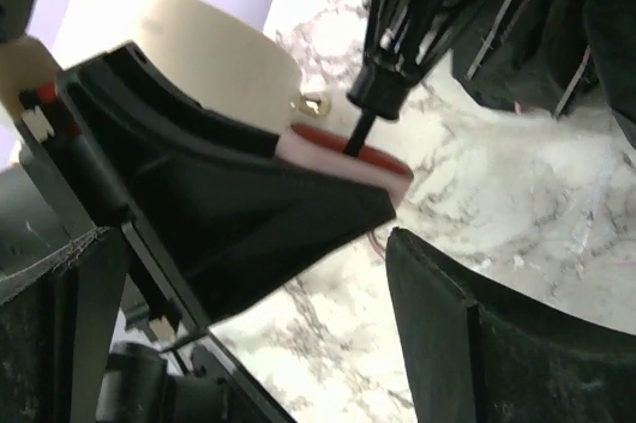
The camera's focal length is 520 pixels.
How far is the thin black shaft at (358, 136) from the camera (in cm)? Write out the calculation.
True span ~ 1.8 cm
Opposite edges: (350, 154), (370, 112)
Apparent span = sqrt((370 - 350)**2 + (154 - 112)**2) = 47 px
Depth = focal length * true span / apparent span = 520 * 1.8 / 47 = 19.9 cm
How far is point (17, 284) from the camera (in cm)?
10.1
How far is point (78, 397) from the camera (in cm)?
11.4
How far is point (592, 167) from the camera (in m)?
0.280
